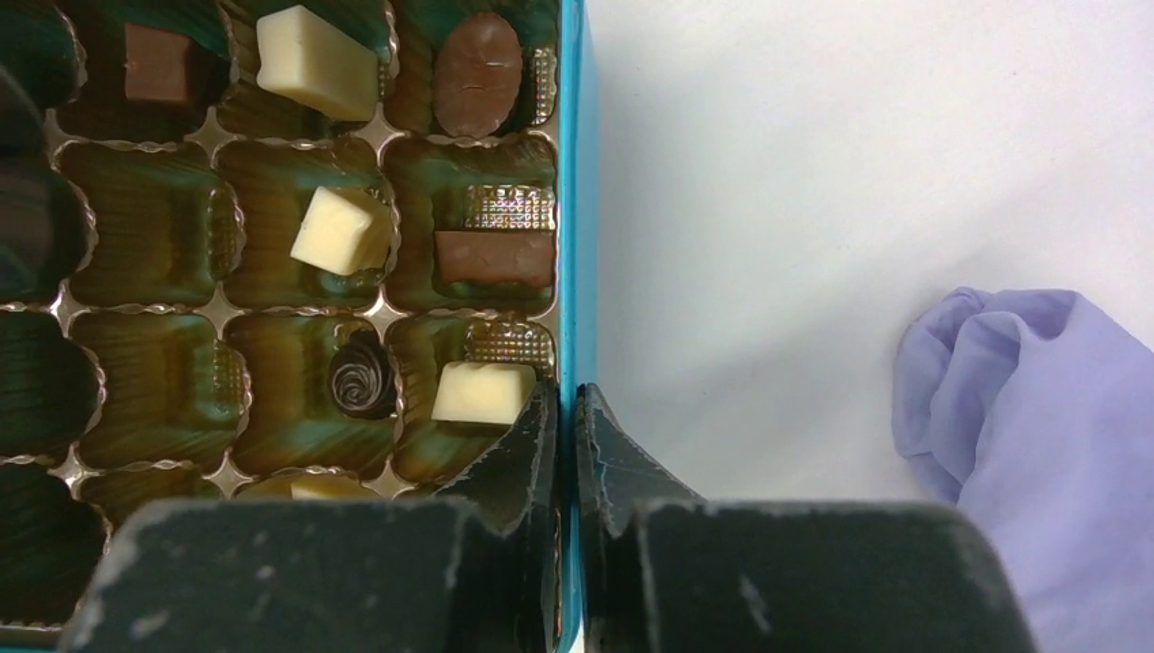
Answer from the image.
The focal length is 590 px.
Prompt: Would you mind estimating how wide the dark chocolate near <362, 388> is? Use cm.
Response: 1.8 cm

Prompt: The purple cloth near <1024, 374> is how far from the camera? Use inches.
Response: 5.9 in

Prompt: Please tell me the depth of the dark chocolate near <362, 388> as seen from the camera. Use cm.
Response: 16.6 cm

